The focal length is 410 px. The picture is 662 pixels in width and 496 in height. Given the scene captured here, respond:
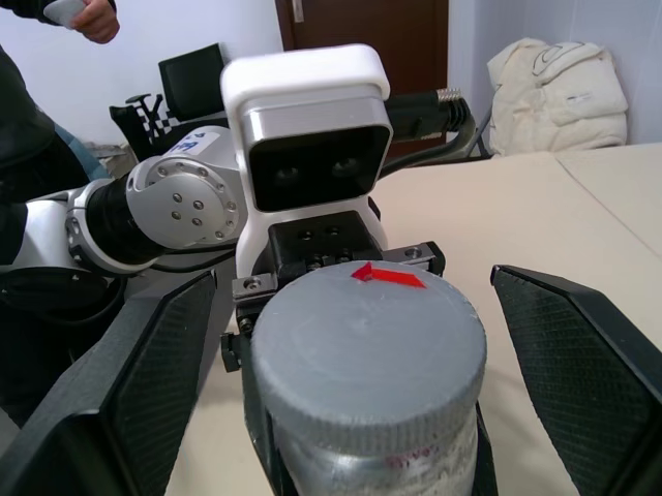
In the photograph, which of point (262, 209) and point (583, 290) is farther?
point (262, 209)

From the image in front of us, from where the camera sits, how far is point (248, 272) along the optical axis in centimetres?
16.1

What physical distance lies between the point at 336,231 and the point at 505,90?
4.129ft

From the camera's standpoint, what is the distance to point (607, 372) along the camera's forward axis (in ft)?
0.209

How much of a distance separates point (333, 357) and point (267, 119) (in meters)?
0.064

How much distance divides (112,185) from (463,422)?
0.789 ft

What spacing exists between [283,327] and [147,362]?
0.026 m

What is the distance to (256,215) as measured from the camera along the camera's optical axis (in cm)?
15.1

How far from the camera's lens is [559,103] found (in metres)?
1.012

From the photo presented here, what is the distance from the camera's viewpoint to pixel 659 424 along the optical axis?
0.055 meters

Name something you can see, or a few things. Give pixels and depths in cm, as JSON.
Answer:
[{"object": "grey lid", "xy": [368, 341], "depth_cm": 7.5}]

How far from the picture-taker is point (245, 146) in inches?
4.30

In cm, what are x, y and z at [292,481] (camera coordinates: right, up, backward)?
(-0.7, -5.0, -8.5)

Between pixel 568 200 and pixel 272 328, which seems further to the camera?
pixel 568 200

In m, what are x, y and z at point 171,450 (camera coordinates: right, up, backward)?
(-0.026, -0.036, -0.070)

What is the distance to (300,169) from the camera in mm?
123

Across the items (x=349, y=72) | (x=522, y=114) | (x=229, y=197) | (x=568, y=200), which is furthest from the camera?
(x=522, y=114)

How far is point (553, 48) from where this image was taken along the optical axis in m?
1.103
